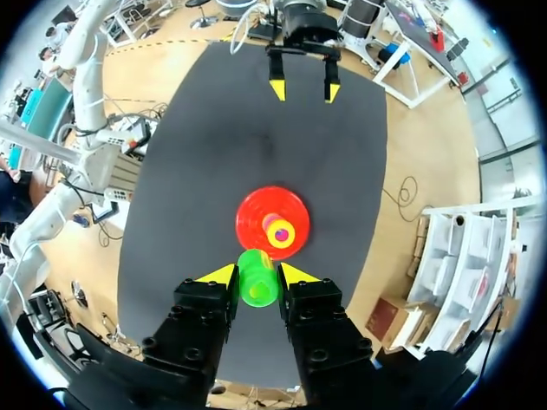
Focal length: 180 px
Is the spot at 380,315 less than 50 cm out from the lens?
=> No.
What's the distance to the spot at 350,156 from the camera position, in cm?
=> 44.8 cm.
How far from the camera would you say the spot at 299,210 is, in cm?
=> 41.4 cm.
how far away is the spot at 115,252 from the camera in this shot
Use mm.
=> 1094 mm.
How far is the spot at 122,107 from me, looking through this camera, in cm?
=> 110.5 cm.
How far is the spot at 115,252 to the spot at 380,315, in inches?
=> 89.5 in.
